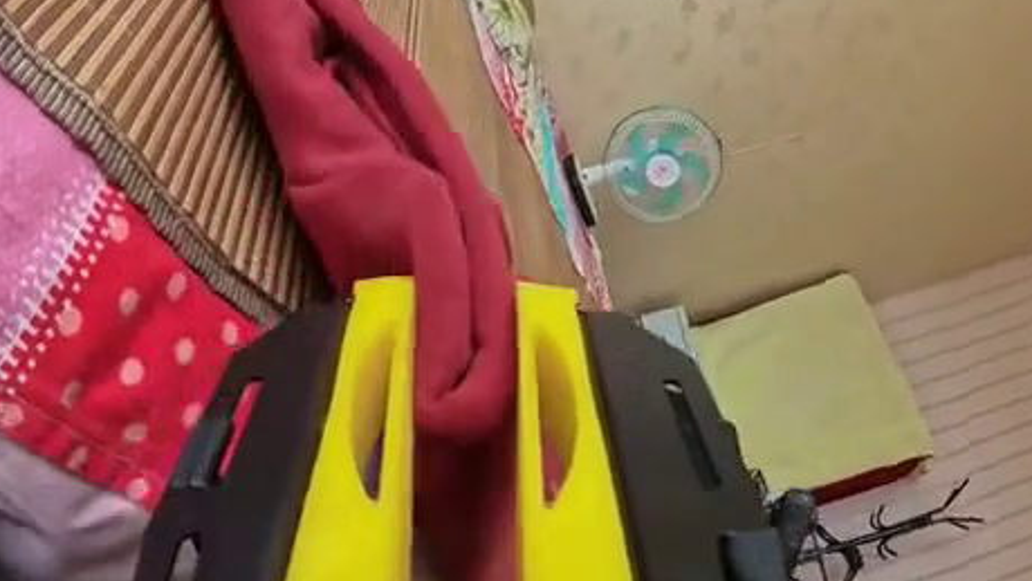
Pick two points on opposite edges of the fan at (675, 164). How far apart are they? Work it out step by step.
True span ≈ 45.8 cm
Edge pixels: (593, 164), (721, 164)
Apparent span = 721 - 593 = 128 px
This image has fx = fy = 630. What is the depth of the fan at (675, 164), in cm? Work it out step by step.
Distance = focal length * true span / apparent span = 630 * 45.8 / 128 = 225.4 cm
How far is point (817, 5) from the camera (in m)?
2.002
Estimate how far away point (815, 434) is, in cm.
275.1
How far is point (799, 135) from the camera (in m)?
2.476
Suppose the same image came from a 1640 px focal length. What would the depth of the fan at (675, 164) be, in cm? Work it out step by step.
Distance = focal length * true span / apparent span = 1640 * 45.8 / 128 = 586.8 cm
